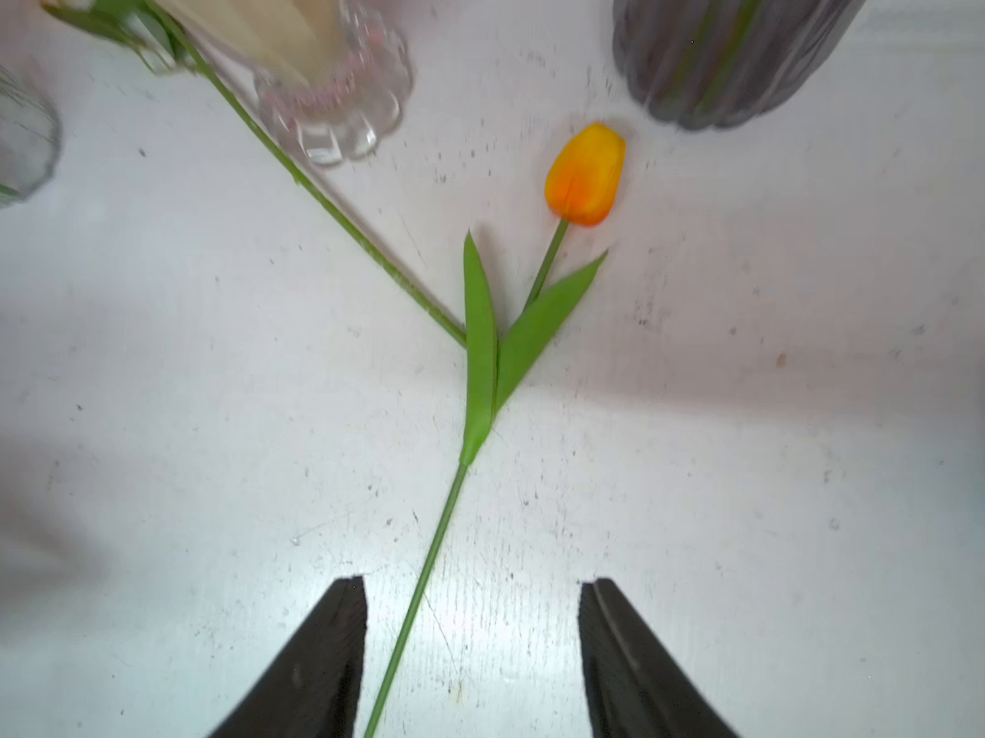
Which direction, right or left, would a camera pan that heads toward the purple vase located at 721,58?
right
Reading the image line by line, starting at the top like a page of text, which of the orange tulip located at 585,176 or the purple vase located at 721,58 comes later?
the orange tulip
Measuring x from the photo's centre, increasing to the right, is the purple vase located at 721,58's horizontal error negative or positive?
positive
